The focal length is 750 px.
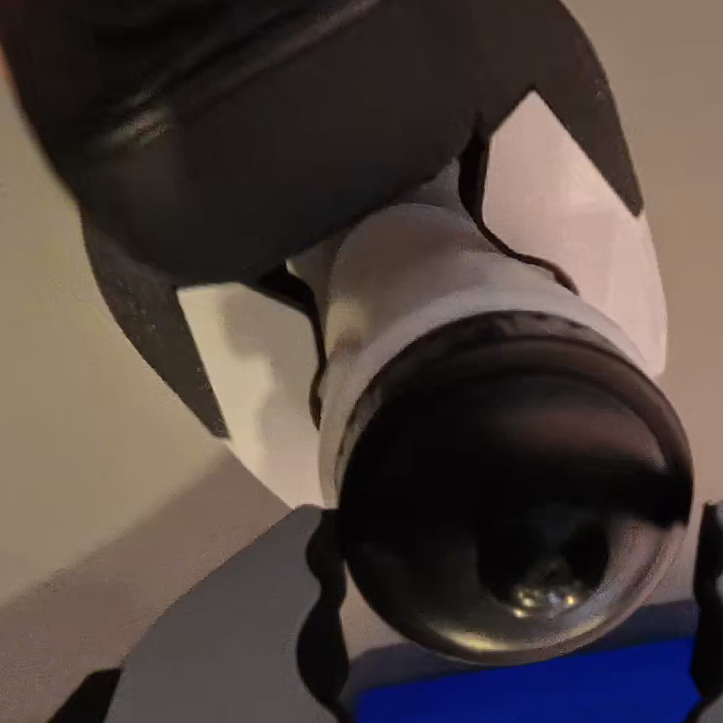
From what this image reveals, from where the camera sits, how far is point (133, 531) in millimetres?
352

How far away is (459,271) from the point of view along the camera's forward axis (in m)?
0.17

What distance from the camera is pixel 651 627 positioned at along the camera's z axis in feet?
1.22

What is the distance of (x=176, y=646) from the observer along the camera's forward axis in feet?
0.31

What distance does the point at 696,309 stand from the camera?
0.33 metres

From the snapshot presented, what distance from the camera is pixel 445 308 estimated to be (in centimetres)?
14.4

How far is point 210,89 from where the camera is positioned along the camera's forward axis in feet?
0.26
